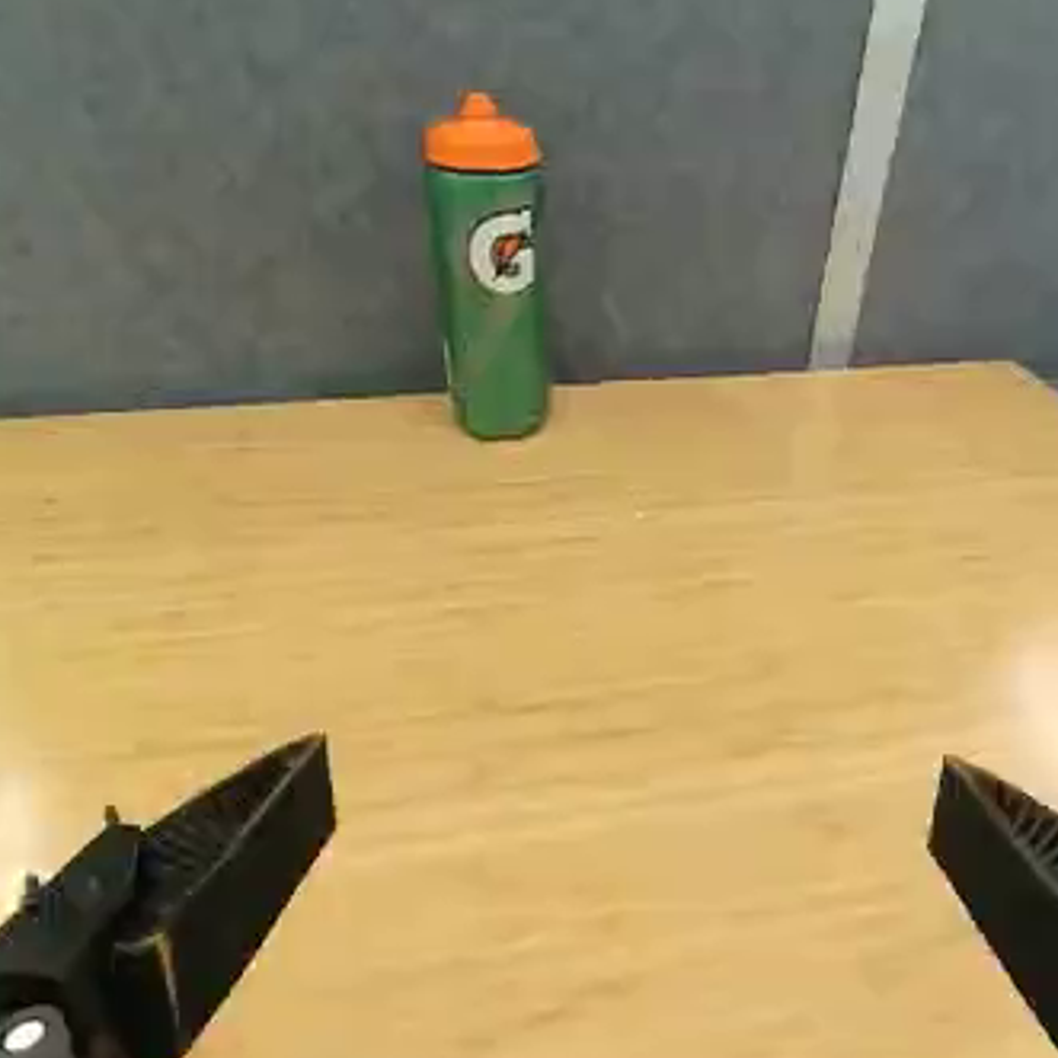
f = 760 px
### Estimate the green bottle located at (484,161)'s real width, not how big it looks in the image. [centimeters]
About 6.5 cm.

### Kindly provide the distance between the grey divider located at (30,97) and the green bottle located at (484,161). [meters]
Roughly 0.312 m.

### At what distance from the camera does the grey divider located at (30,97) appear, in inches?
Its depth is about 19.3 in.

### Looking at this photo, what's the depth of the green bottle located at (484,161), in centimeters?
Its depth is about 46.3 cm.

